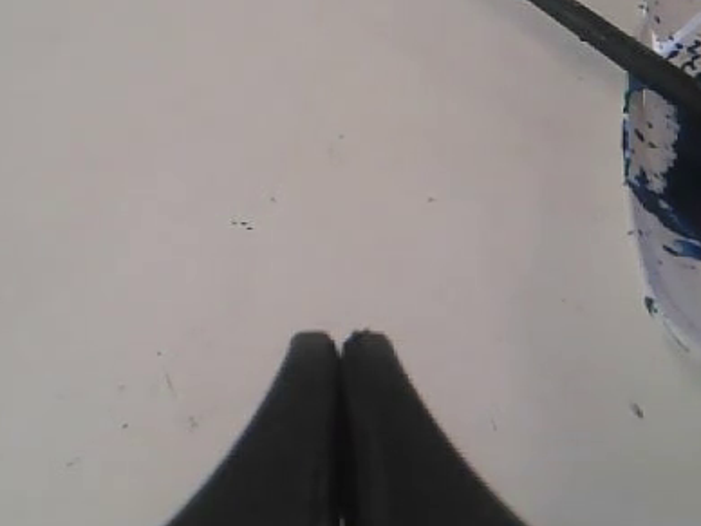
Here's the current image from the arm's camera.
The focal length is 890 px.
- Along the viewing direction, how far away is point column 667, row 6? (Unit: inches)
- I'd say 14.5 in.
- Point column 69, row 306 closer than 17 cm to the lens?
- No
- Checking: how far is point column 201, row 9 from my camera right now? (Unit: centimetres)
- About 42.0 cm from the camera.
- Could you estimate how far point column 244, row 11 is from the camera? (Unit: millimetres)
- 416 mm.
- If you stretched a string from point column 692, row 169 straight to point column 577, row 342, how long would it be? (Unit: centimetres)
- Around 8.5 cm, point to point.
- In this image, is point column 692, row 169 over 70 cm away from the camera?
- No
